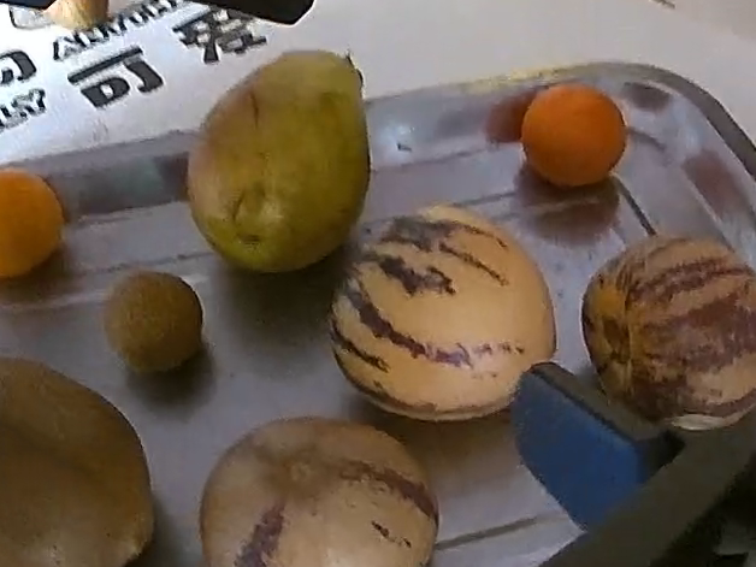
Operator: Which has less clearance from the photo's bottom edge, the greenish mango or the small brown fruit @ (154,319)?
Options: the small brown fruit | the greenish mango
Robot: the small brown fruit
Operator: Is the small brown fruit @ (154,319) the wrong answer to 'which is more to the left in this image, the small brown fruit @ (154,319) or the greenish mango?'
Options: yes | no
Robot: no
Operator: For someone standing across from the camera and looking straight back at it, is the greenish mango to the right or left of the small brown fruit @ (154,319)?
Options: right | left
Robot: left
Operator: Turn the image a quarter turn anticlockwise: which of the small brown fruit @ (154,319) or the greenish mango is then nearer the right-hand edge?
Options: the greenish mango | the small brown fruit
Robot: the small brown fruit
